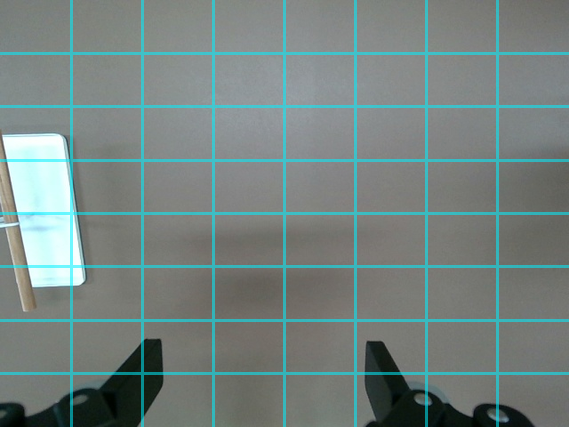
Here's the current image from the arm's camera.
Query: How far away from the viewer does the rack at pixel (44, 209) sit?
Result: Approx. 53.3 centimeters
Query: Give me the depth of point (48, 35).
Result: Approx. 49.1 centimeters
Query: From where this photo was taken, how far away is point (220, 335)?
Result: Approx. 58.3 centimeters
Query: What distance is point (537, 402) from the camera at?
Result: Approx. 62.0 centimeters
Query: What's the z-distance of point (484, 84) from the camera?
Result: Approx. 51.5 centimeters
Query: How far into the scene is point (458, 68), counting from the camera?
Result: Approx. 51.0 centimeters
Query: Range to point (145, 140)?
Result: Approx. 52.1 centimeters
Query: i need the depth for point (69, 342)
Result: Approx. 58.0 centimeters
